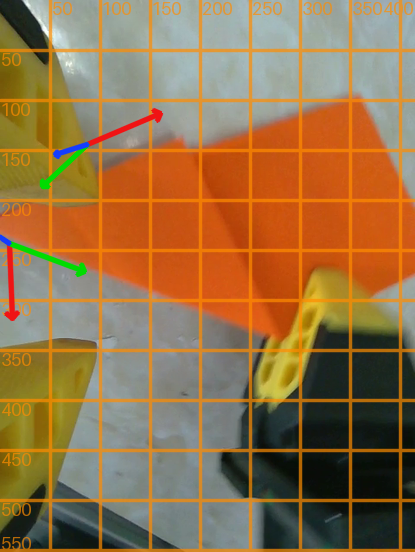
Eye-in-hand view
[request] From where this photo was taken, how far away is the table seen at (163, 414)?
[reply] 244 millimetres
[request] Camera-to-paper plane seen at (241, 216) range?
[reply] 148 millimetres
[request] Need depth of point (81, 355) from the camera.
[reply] 79 millimetres
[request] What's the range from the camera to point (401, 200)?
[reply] 163 millimetres
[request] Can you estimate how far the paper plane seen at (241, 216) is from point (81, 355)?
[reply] 93 millimetres
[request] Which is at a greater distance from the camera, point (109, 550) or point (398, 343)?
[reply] point (109, 550)
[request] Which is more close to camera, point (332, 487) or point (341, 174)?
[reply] point (332, 487)
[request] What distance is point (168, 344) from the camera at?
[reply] 219 millimetres
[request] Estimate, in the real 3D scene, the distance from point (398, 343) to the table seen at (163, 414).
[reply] 173 millimetres
